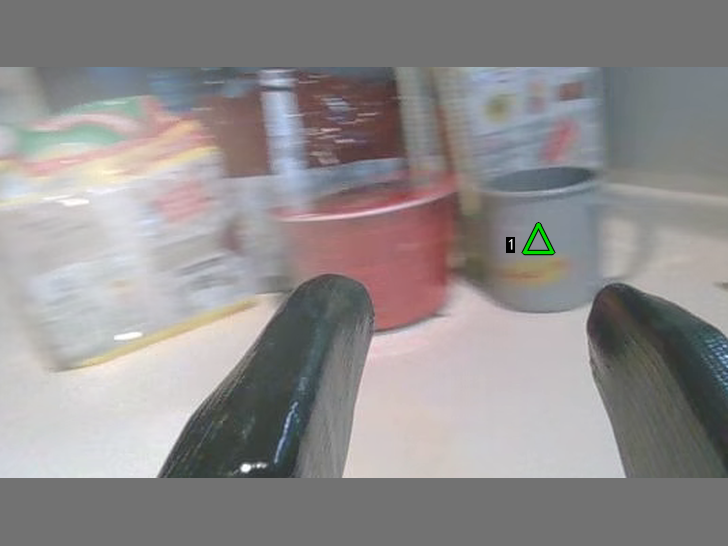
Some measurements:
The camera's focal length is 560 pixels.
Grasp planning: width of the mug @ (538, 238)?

7.6 centimetres

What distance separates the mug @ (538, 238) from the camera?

33.9 centimetres

